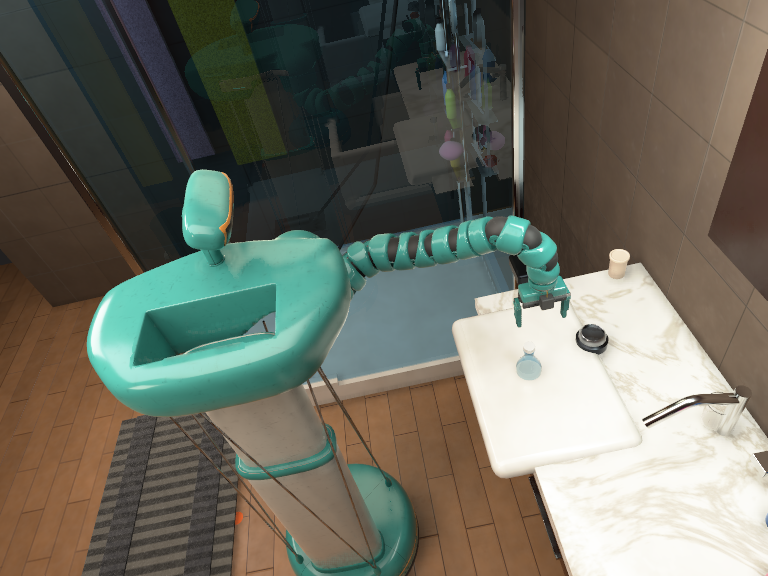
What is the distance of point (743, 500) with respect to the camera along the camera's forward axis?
1.30m

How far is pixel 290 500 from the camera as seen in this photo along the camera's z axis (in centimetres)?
159.7

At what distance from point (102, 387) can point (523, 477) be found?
8.069ft

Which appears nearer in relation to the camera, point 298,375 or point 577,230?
point 298,375

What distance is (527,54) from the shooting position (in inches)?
103.25

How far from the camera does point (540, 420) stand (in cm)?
151.6

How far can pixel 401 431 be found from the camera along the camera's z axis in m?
2.63

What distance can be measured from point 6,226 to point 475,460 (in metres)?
3.14

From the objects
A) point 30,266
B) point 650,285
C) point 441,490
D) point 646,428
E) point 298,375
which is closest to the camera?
point 298,375

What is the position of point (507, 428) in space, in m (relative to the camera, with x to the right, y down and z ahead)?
(0.351, 0.399, 1.516)

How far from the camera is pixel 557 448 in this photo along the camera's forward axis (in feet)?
4.75

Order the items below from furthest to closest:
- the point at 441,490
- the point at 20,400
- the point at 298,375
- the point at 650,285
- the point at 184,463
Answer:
the point at 20,400, the point at 184,463, the point at 441,490, the point at 650,285, the point at 298,375

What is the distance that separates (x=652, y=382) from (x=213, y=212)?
129.8cm

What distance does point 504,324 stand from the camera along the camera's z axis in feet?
5.84

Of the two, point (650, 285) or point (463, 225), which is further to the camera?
point (650, 285)

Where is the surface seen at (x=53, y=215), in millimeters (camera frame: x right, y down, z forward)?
(-2055, -451, 3320)

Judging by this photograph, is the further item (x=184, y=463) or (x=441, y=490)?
(x=184, y=463)

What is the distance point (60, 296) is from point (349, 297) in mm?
3379

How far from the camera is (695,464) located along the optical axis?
1.38 m

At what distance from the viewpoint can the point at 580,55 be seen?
2.02 m

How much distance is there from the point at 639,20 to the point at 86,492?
3117 mm

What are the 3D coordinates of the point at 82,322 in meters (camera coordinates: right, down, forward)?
(-2.061, 0.236, 3.650)

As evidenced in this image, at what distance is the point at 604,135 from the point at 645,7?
508mm
